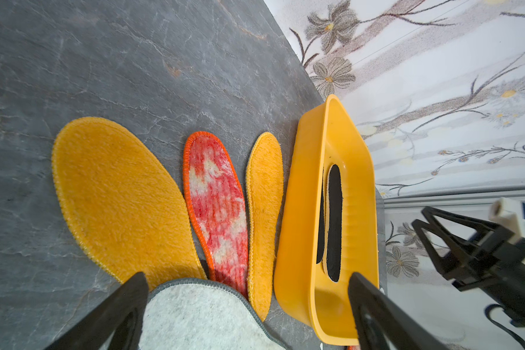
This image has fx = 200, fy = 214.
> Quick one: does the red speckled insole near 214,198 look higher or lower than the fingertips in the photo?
higher
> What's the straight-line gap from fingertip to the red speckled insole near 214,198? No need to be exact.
5 in
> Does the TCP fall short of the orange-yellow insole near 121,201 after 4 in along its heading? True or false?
false
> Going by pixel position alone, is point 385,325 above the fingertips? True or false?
false
